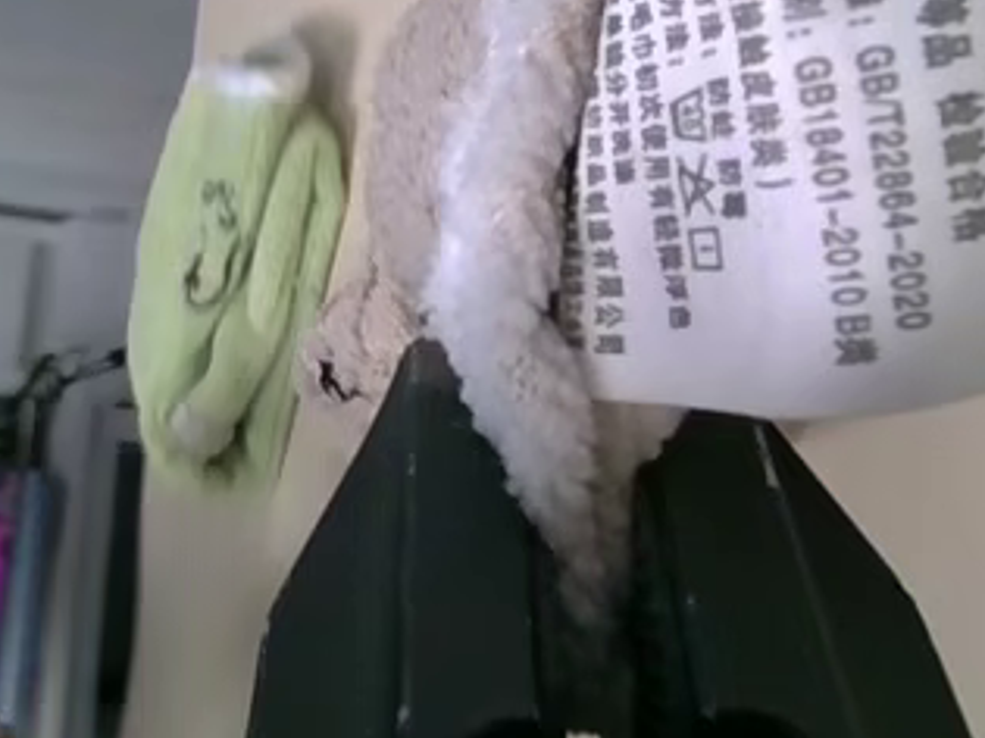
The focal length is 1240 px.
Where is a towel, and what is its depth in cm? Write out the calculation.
Pixel: (242, 220)
Edges: (178, 474), (287, 40)
Size in the image = √((287 - 178)² + (474 - 40)²) = 447 px
Physical size ≈ 16.7 cm
Depth = focal length × physical size / size in the image = 1240 × 16.7 / 447 = 46.3 cm
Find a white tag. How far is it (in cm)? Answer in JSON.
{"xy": [848, 173], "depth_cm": 6.0}
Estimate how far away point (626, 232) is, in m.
0.066
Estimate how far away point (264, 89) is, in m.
0.432
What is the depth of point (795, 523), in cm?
6.5
